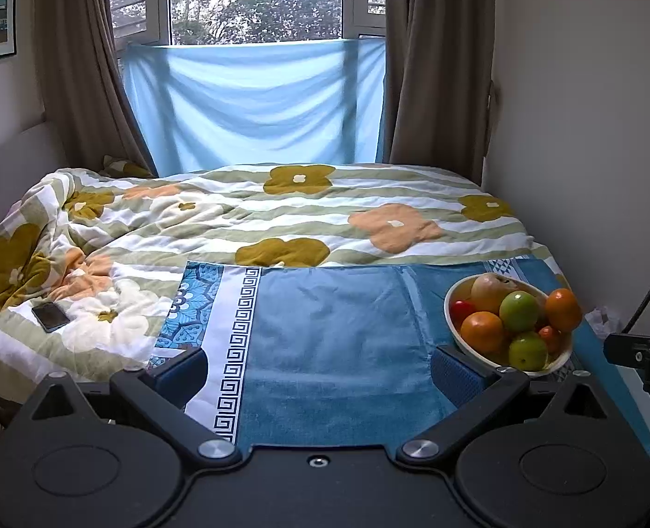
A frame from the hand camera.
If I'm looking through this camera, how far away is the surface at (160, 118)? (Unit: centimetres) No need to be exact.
150cm.
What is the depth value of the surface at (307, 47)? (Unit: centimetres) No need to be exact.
141cm.
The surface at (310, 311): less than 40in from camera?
Yes.
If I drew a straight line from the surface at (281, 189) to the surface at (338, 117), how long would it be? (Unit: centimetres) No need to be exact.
62cm.
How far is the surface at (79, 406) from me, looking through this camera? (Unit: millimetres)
67mm.
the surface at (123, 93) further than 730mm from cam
Yes.
